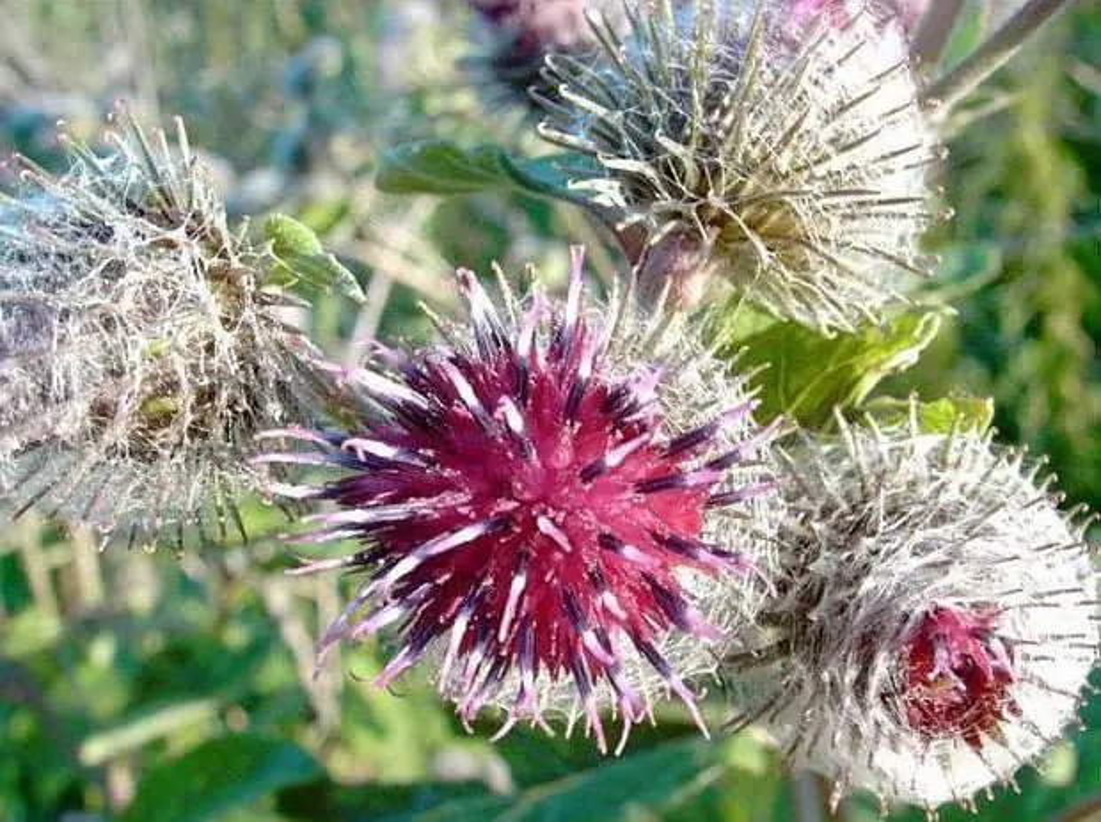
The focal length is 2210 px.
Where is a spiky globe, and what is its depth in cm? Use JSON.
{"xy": [547, 510], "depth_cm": 10.4}
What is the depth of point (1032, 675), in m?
0.116
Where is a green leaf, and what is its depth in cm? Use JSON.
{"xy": [828, 364], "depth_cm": 12.8}
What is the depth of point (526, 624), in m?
0.105
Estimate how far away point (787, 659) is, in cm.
11.9
